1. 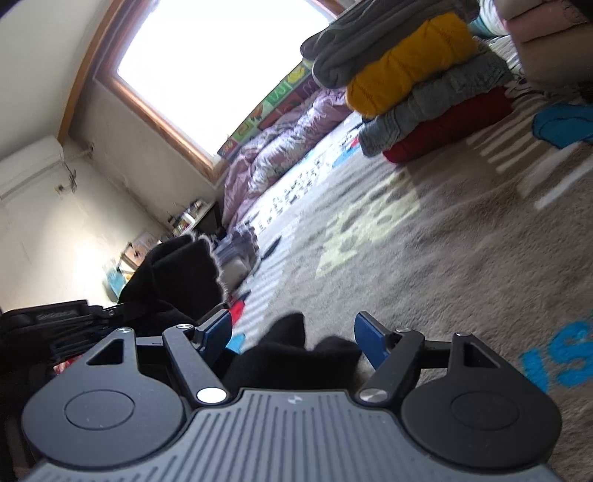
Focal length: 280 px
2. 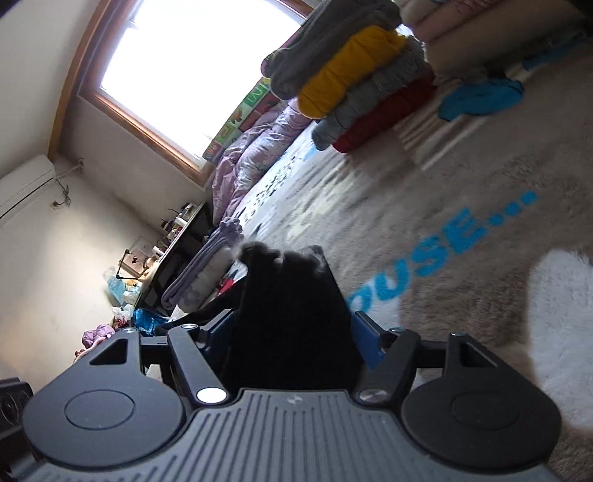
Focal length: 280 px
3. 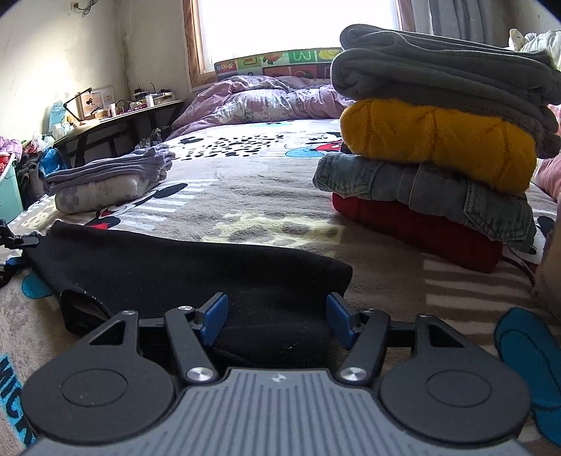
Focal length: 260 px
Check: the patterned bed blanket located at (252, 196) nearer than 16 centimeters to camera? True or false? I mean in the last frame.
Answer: False.
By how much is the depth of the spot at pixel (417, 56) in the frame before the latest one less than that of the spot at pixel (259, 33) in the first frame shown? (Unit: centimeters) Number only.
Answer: 113.4
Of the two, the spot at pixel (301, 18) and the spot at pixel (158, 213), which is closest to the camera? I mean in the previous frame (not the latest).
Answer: spot at pixel (301, 18)
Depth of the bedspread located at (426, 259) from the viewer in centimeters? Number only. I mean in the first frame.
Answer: 19.3
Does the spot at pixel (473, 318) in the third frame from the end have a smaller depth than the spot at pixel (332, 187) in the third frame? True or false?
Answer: True.
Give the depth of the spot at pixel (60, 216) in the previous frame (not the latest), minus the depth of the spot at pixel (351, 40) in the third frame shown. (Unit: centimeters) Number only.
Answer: 153.6
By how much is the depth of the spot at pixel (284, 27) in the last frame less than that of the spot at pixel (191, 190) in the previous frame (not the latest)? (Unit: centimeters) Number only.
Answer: 82.5
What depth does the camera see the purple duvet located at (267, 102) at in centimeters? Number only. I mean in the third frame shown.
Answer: 121.6
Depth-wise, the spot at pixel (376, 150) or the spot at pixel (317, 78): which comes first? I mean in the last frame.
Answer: spot at pixel (376, 150)
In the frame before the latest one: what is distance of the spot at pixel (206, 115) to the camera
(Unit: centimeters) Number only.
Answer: 181.4
